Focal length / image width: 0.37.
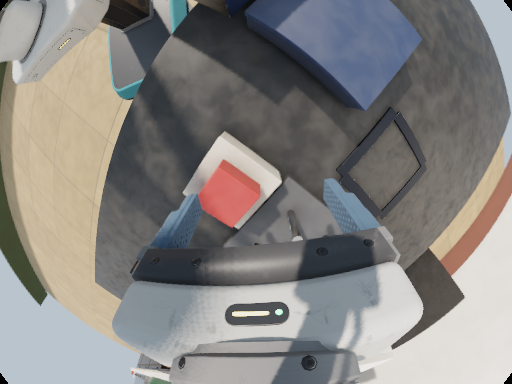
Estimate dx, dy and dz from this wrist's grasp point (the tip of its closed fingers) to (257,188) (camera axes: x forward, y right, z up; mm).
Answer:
(89, -2, 8)

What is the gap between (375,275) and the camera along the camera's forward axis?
0.051 meters

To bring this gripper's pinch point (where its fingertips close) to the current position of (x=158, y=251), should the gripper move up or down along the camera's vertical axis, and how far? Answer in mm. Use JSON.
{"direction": "down", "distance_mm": 24}

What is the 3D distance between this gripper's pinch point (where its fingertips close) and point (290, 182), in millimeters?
154

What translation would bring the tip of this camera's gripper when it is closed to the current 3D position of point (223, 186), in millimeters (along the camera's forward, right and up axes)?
(71, -45, 11)

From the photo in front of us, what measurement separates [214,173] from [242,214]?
0.222 ft

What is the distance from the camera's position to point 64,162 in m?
1.046

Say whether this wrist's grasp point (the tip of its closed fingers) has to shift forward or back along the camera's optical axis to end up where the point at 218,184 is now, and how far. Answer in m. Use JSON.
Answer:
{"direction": "forward", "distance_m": 0.070}

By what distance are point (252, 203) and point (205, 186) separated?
0.065m

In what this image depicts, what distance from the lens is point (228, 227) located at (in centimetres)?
36.5

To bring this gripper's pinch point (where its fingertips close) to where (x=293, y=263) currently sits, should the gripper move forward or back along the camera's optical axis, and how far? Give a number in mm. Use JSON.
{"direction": "back", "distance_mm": 99}

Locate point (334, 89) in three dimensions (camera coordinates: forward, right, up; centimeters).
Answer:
(22.8, 11.3, 14.7)

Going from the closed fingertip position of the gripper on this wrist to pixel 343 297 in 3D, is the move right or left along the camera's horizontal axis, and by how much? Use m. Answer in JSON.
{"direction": "right", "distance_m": 0.022}

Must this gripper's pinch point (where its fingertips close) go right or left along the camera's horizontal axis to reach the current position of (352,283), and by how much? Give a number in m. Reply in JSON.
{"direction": "right", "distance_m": 0.027}

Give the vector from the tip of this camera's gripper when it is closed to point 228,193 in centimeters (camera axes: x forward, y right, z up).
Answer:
(7.5, -4.0, 0.2)

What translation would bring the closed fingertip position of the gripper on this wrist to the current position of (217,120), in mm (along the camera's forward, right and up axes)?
(110, -64, 114)

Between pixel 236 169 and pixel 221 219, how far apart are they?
72mm

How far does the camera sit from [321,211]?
1.091 ft

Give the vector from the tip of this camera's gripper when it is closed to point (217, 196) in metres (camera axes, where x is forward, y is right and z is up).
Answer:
(0.077, -0.054, -0.002)

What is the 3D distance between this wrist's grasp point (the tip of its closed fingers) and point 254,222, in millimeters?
188
